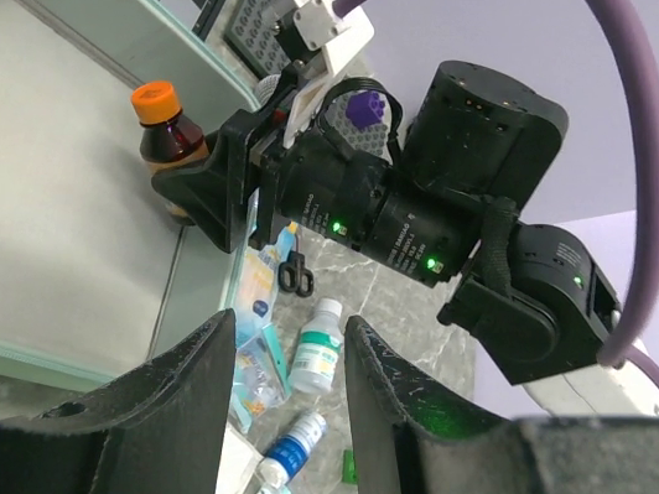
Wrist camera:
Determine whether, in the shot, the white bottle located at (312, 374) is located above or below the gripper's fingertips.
below
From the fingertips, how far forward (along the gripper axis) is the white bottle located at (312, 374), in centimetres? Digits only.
14.6
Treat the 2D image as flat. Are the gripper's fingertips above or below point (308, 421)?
above
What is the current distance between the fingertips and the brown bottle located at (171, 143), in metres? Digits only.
0.218
